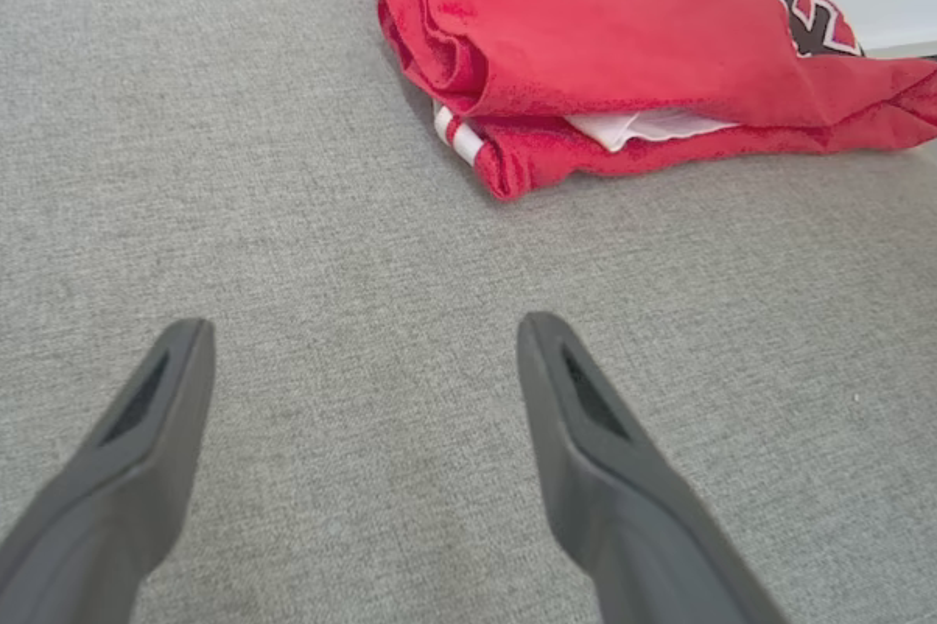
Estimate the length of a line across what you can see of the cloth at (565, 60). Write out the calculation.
Real span ≈ 20.1 cm
Edge pixels: (379, 14), (909, 145)
Apparent span = √((909 - 379)² + (145 - 14)²) = 546 px
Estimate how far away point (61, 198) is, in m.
0.216
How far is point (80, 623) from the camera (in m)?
0.068
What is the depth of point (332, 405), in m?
0.184
